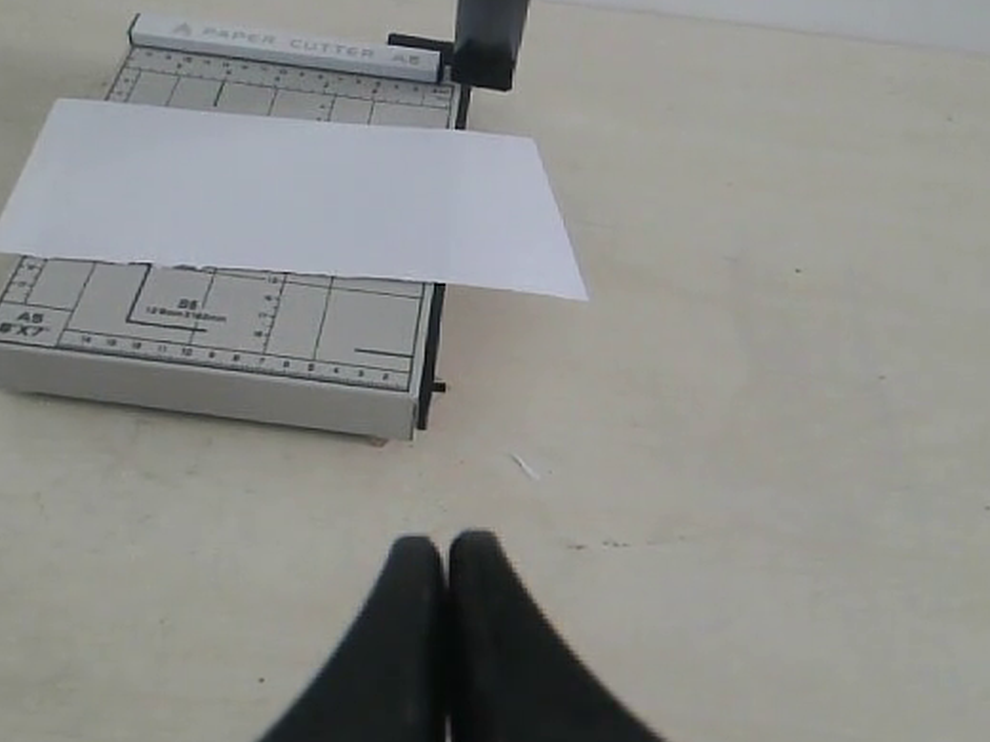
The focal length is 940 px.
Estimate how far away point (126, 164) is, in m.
0.45
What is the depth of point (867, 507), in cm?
39.8
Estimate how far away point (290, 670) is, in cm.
33.9
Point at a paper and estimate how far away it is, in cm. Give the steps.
Position in the image: (126, 181)
Edges: (23, 175), (560, 218)
Span in the image = sqrt((560 - 23)^2 + (218 - 175)^2) = 539 px
Actual span: about 24.9 cm
Depth = focal length * actual span / span in the image = 940 * 24.9 / 539 = 43.4 cm
